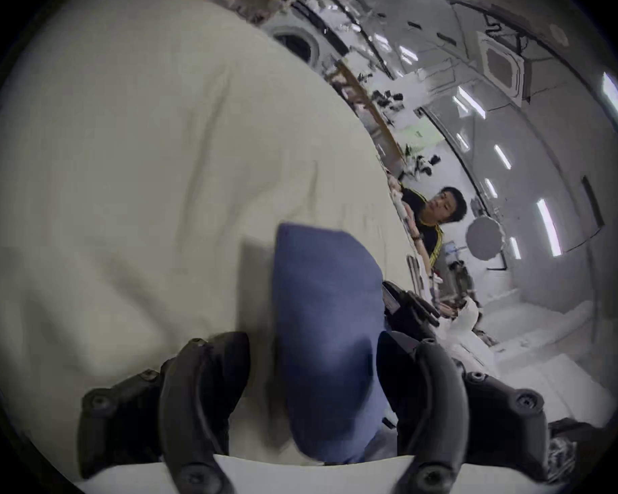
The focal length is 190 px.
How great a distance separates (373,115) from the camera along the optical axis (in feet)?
5.145

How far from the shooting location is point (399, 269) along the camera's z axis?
466mm

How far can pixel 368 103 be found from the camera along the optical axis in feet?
4.608

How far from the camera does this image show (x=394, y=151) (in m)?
2.169

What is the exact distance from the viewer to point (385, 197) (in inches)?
24.29

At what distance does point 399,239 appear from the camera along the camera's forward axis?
57.2 cm
